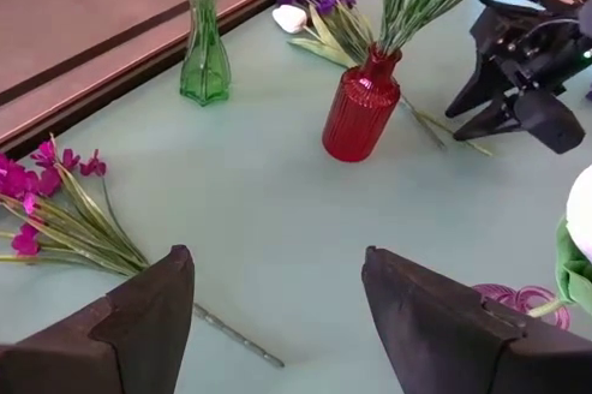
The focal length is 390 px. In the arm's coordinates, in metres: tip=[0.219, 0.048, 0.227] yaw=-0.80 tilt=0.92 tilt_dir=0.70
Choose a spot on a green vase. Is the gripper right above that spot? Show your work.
Green vase: pixel (205, 48)
Going straight down, the gripper lands at: (231, 379)
Offset right in the image ≈ -0.041 m
Offset up in the image ≈ 0.316 m
Image right, in the arm's axes = (cos(yaw), sin(yaw)) = (cos(-0.80), sin(-0.80)) = (0.697, -0.717)
Image up, in the arm's axes = (-sin(yaw), cos(yaw)) = (0.717, 0.697)
Move = offset right × image right + offset up × image up = -0.041 × (0.697, -0.717) + 0.316 × (0.717, 0.697) = (0.198, 0.250) m
New position = tip + move = (0.219, 0.048) + (0.198, 0.250) = (0.417, 0.298) m
Length of the move = √(0.198² + 0.250²) = 0.319 m
Lined up (within 0.02 m)? 0.319 ≥ 0.02, so no
